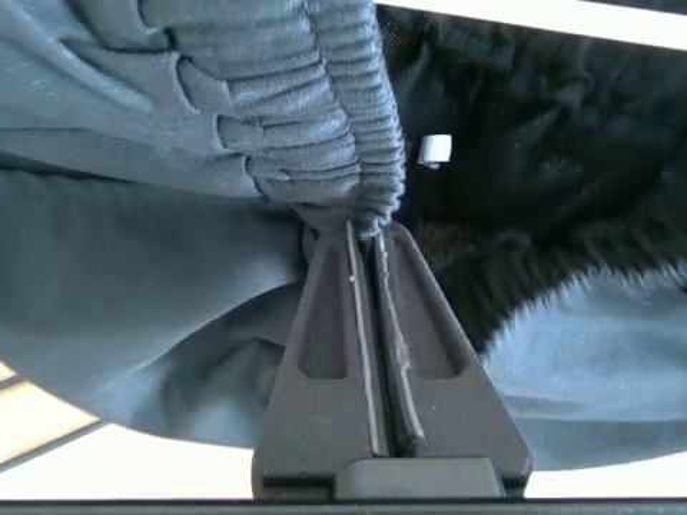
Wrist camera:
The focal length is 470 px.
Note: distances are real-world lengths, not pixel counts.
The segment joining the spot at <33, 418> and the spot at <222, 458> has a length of 42 cm.
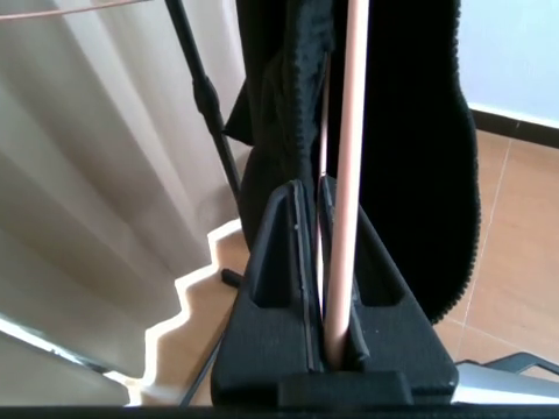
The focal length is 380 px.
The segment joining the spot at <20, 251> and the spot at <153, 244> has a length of 39 cm.
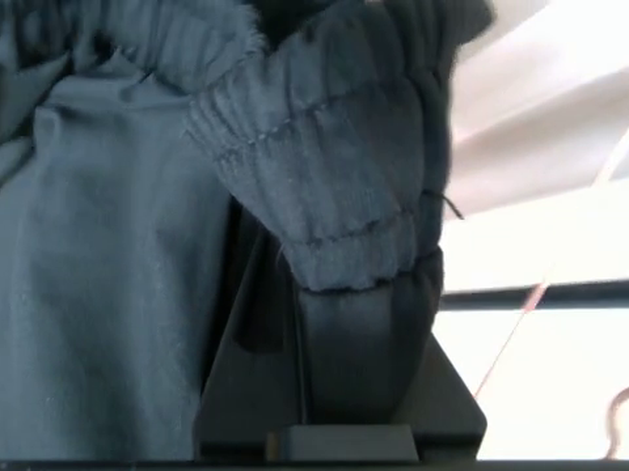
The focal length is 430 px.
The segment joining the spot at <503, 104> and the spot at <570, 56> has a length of 10 cm.
